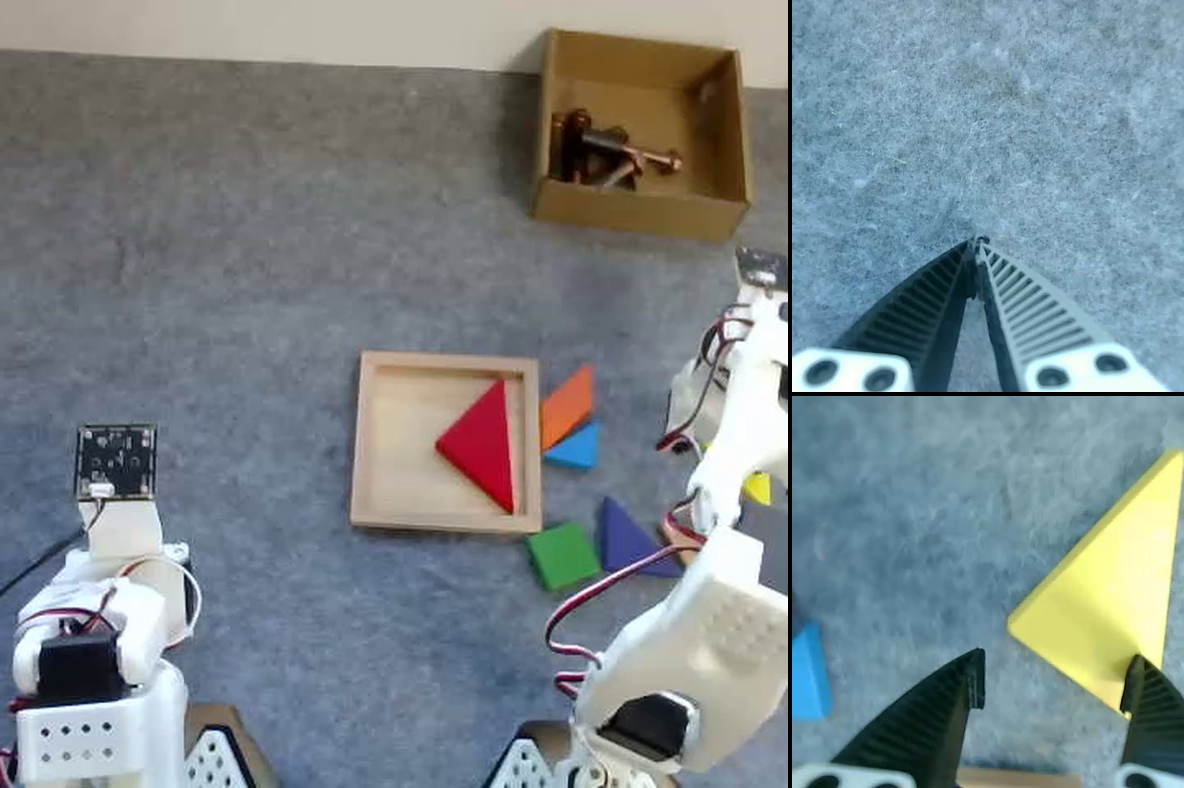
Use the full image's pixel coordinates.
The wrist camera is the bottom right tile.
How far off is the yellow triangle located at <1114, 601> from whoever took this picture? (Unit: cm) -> ~11.0cm
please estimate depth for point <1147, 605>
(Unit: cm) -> ~11.1cm
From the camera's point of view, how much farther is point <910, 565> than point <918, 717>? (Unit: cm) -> ~2.6cm
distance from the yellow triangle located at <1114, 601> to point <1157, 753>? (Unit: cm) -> ~4.5cm
